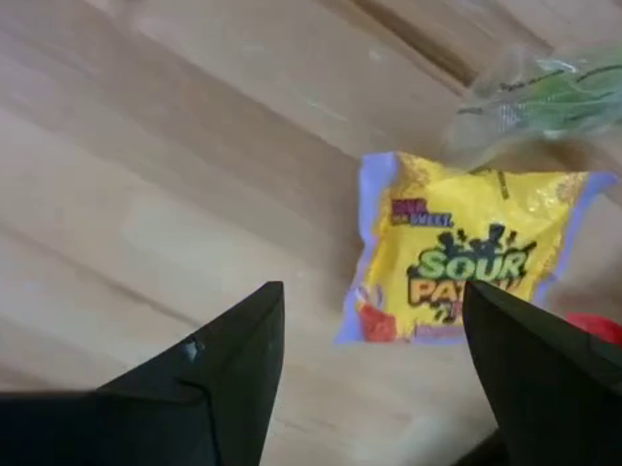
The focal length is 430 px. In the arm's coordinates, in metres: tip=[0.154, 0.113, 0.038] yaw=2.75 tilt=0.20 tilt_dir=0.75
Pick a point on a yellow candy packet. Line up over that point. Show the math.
Yellow candy packet: at (457, 226)
Going straight down, the gripper lands at: (387, 246)
Gap right in the picture ≈ 0.020 m
Gap up in the picture ≈ 0.008 m
Picture right, in the arm's axes = (cos(yaw), sin(yaw)) = (cos(2.75), sin(2.75)) = (-0.924, 0.382)
Picture up, in the arm's axes = (-sin(yaw), cos(yaw)) = (-0.382, -0.924)
Move = gap right * picture right + gap up * picture up = 0.020 * (-0.924, 0.382) + 0.008 * (-0.382, -0.924) = (-0.022, 0.000) m
Goal = tip + move = (0.154, 0.113) + (-0.022, 0.000) = (0.132, 0.113) m
Length of the move = sqrt((-0.022)^2 + 0.000^2) = 0.022 m
Lined up to begin with (within 0.02 m)? 0.022 >= 0.02, so no
